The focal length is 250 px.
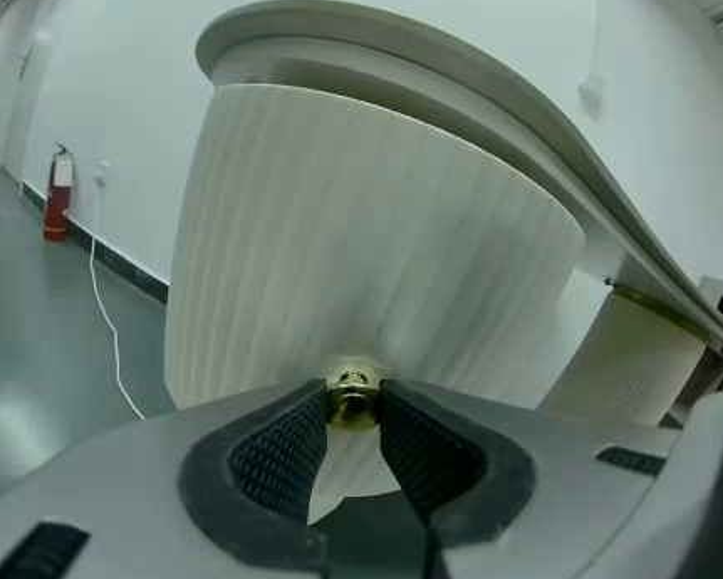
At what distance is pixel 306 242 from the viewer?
97 millimetres

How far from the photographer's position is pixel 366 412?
3.98 inches

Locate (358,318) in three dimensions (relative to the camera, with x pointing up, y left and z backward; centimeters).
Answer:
(-1.2, 0.1, -10.5)

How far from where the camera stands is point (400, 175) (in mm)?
89

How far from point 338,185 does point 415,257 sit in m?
0.041

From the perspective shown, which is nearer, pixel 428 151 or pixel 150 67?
pixel 428 151

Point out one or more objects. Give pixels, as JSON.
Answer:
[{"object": "red fire extinguisher", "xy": [56, 197]}]

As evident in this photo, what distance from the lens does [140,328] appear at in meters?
0.742

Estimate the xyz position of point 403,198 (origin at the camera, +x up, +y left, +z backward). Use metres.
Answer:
(0.034, -0.016, -0.092)

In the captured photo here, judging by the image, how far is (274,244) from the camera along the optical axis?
9.8cm

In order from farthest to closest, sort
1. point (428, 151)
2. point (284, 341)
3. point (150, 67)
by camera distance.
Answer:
point (150, 67)
point (284, 341)
point (428, 151)

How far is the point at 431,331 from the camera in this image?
0.109 m

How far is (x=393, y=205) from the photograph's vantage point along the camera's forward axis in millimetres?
93

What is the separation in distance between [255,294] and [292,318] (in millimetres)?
19

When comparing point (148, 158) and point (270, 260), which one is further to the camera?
point (148, 158)

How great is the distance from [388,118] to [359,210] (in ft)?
0.122

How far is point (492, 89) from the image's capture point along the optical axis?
0.318 ft

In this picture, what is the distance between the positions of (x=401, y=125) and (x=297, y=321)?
89mm
